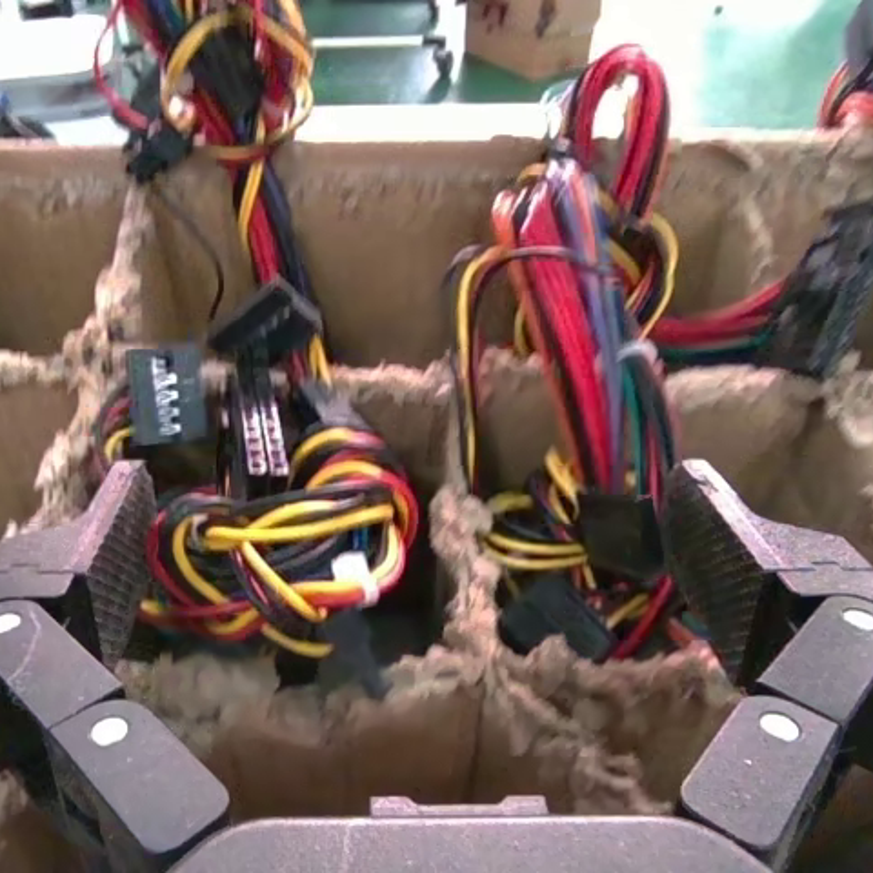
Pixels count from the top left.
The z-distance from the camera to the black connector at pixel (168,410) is 17.5 centimetres.
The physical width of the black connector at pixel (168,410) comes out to 1.6 centimetres.
